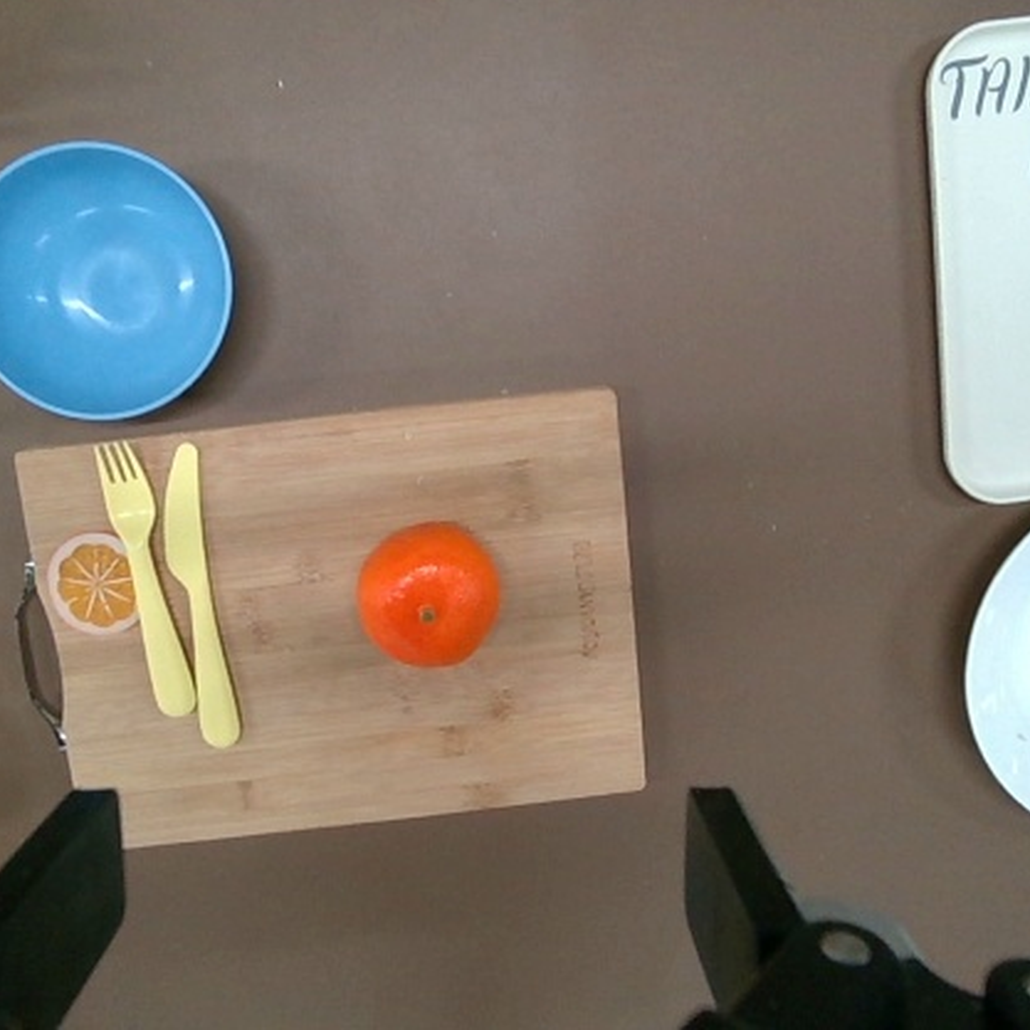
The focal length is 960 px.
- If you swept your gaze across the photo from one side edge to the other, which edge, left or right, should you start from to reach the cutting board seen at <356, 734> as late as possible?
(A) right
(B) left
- A
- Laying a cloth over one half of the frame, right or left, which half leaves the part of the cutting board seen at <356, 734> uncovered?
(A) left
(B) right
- B
